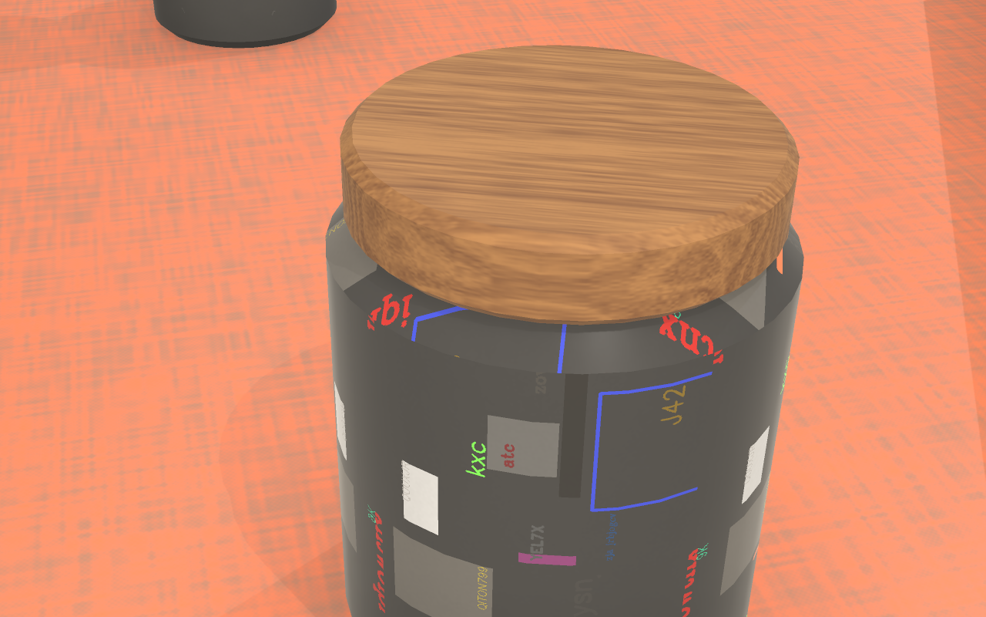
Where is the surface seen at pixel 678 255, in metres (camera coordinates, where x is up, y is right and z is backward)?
(0.007, 0.026, -0.191)

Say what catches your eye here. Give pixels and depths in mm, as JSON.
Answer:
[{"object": "jar", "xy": [559, 335], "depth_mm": 196}]

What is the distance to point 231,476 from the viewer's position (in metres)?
0.30

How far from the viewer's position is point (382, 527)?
22.9cm

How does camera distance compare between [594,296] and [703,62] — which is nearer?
[594,296]

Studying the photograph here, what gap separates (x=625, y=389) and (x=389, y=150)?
0.171ft

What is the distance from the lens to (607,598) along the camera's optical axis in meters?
0.22

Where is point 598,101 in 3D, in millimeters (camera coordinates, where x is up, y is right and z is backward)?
(34, 18, -226)

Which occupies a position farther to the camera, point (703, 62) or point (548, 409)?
point (703, 62)

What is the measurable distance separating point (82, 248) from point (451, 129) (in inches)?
7.87

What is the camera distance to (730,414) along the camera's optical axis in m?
0.21

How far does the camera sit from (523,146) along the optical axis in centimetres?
21.2

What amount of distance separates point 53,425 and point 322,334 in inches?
2.76

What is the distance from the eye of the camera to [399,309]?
0.671 feet

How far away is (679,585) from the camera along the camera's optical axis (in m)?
0.23

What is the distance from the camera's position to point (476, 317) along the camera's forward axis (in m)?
0.20

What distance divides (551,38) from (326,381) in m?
0.23

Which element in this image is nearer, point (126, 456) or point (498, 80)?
point (498, 80)
